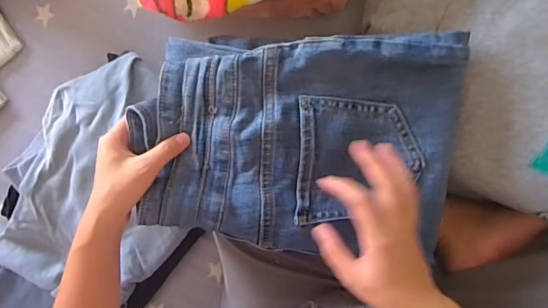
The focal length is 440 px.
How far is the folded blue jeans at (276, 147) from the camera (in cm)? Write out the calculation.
Endpoints: (129, 147), (453, 147)
Actual span: about 32.0 cm
Span in pixels = 453 - 129 = 324 px
Distance = focal length * actual span / span in pixels = 440 * 32.0 / 324 = 43.5 cm
